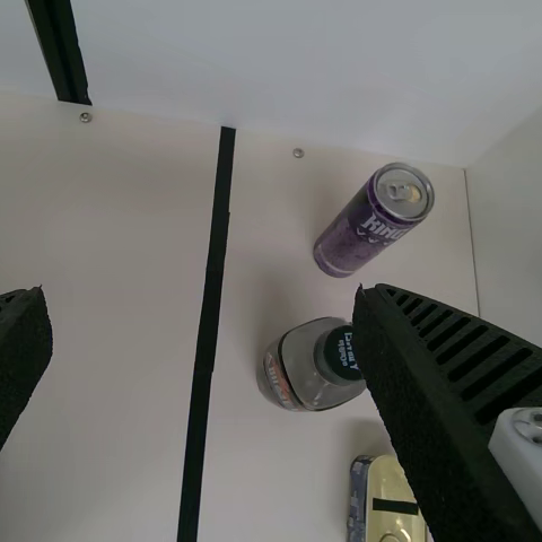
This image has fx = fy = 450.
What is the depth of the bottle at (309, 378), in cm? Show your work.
Physical span ≈ 6.5 cm
Edges: (297, 327), (318, 411)
Span in the image = √((318 - 297)² + (411 - 327)²) = 87 px
Depth = focal length · physical span / span in the image = 450 · 6.5 / 87 = 33.6 cm
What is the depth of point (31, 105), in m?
0.511
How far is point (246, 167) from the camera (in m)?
0.526
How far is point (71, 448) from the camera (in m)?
0.401
